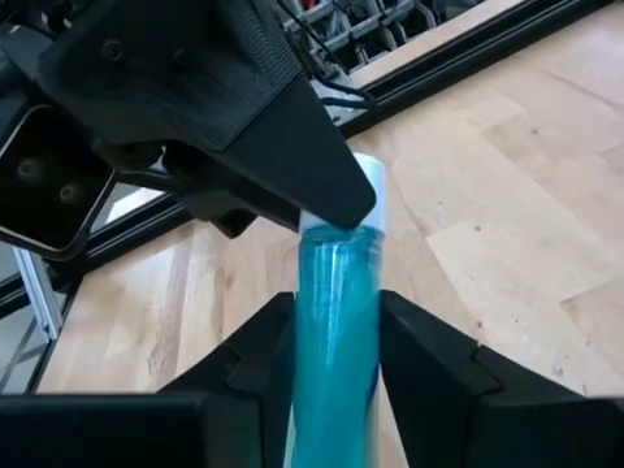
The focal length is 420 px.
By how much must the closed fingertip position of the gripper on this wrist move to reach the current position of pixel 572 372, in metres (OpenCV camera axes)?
(0.130, 0.053, 0.112)

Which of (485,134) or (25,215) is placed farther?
(485,134)

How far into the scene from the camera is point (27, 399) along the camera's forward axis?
0.034 m

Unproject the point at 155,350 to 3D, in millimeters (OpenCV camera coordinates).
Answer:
(-146, 108, 382)

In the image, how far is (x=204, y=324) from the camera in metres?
0.378

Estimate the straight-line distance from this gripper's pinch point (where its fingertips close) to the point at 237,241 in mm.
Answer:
354

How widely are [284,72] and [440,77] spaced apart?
1.408ft

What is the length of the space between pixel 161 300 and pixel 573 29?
52.4 centimetres

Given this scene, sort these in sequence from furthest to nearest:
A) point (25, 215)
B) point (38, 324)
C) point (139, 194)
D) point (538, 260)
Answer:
point (139, 194) > point (38, 324) > point (538, 260) > point (25, 215)

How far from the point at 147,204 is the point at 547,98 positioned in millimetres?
493

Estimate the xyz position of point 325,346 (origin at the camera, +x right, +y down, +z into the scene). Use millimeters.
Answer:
(3, 24, 89)

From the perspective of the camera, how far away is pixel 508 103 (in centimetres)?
41.2

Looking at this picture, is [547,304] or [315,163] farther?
[547,304]

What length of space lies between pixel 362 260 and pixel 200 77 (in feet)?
0.196

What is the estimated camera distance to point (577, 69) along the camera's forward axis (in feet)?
1.316

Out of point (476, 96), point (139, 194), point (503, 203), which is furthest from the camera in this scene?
point (139, 194)

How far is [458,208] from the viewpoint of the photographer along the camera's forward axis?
13.49 inches

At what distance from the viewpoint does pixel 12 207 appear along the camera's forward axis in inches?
4.74

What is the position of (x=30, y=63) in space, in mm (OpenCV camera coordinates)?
(-77, -47, 111)

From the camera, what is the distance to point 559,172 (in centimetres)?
32.2

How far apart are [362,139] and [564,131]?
0.204 metres

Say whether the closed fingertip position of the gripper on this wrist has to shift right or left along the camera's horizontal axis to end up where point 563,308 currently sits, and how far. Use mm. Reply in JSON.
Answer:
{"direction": "right", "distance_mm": 140}

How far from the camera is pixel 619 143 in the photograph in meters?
0.317

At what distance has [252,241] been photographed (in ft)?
1.438

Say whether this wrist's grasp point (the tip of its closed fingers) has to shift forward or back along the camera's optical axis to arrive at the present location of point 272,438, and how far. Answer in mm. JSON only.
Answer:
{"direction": "back", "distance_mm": 42}

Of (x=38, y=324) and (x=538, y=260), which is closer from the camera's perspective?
(x=538, y=260)

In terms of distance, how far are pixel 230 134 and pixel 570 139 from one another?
1.097ft
